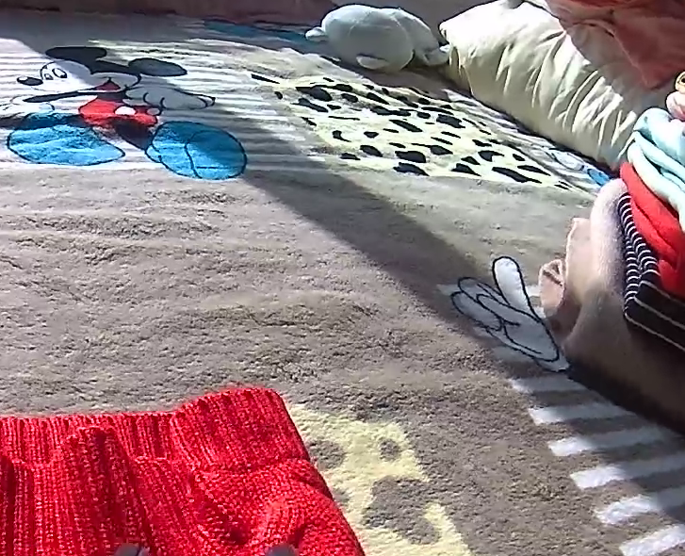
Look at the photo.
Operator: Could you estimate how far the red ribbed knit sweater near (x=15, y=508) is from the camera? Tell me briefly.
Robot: Around 205 millimeters.
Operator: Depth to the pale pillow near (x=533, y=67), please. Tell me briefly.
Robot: About 883 millimeters.
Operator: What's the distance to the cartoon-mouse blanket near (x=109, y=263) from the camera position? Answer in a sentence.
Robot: The cartoon-mouse blanket near (x=109, y=263) sits about 363 millimeters away.
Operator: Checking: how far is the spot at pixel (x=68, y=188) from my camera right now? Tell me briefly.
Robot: Close to 431 millimeters.
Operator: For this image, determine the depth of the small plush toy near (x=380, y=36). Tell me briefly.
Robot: About 919 millimeters.
